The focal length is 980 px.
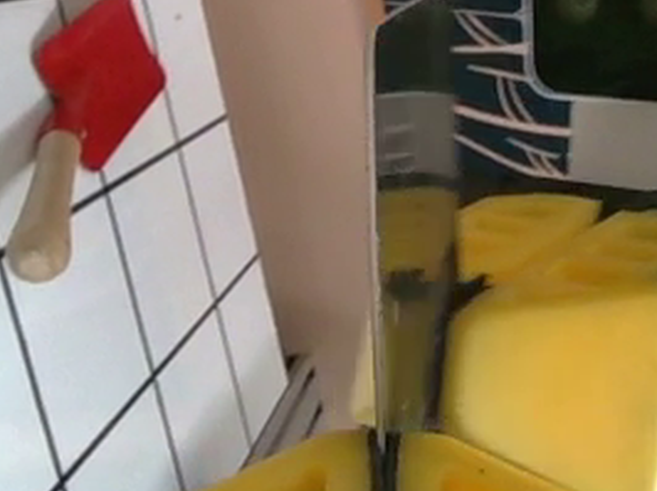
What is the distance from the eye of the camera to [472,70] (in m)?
0.691

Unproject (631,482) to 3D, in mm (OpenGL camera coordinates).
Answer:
(42, -32, -136)

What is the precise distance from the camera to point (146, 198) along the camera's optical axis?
533 millimetres

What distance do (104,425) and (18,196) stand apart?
11.7cm

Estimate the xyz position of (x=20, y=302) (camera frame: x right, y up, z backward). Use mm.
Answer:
(-125, -22, -410)

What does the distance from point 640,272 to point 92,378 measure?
35.7cm

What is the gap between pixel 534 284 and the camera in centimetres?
13.9

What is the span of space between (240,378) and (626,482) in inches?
20.15

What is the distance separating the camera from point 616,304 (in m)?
0.135

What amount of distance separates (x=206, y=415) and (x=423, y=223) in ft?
1.603

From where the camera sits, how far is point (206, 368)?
0.586m

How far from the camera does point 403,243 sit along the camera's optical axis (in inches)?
4.06

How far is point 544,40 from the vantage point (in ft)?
0.660

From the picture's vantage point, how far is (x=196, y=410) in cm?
56.8

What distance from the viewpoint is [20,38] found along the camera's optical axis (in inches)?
16.89

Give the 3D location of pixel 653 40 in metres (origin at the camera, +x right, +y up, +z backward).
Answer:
(0.065, 0.041, -0.189)

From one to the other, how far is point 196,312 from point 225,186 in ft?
0.342

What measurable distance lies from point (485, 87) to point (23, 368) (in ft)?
1.327
